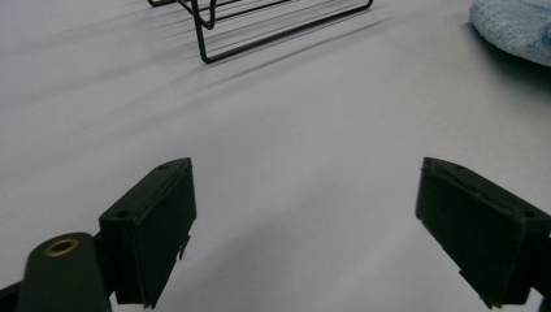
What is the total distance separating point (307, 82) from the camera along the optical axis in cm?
21.7

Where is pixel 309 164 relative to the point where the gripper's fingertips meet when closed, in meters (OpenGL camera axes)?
(0.011, 0.002, -0.057)

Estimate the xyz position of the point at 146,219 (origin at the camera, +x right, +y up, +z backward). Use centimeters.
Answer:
(-3.0, -1.5, -6.6)

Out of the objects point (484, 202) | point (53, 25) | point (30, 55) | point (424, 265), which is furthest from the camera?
point (53, 25)

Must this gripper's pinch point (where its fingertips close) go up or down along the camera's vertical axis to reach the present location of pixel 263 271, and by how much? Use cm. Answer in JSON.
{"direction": "down", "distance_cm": 4.6}

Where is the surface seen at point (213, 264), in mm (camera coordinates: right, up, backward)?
(-29, -51, -132)

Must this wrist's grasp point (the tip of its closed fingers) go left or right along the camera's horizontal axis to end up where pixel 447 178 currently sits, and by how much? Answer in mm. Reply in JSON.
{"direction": "right", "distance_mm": 40}

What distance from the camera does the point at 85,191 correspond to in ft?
0.489

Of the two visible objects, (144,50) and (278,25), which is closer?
(144,50)

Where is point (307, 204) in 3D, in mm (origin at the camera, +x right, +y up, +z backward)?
(17, -26, -154)

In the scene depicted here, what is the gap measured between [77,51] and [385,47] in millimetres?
260

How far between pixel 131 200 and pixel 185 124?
0.395ft

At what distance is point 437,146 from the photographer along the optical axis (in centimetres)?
18.7

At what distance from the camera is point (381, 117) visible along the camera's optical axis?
20.0 cm

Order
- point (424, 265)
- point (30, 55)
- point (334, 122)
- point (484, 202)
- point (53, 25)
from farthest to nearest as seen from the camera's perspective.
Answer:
point (53, 25) → point (30, 55) → point (334, 122) → point (424, 265) → point (484, 202)

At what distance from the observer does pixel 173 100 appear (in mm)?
195

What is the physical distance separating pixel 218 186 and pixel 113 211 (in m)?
0.093

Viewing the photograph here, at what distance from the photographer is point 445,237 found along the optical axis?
0.084 m

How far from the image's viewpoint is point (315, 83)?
0.713 feet

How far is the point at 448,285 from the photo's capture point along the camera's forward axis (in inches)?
5.26

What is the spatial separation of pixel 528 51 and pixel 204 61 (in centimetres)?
25.8

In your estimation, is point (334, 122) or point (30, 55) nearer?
point (334, 122)

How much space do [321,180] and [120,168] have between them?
0.378 feet

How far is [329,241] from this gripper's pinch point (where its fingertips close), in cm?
4.9

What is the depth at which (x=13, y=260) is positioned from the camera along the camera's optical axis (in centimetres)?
12.6

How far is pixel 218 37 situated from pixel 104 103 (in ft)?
0.364

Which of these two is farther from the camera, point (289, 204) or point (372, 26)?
point (372, 26)
